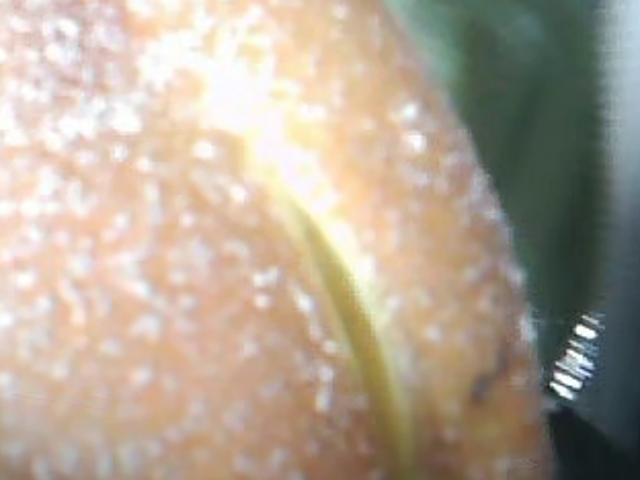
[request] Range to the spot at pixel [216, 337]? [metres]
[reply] approximately 0.066 m
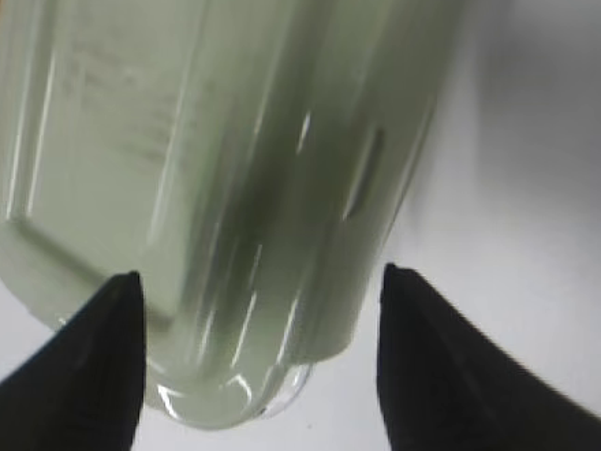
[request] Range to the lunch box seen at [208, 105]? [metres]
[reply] approximately 0.135 m
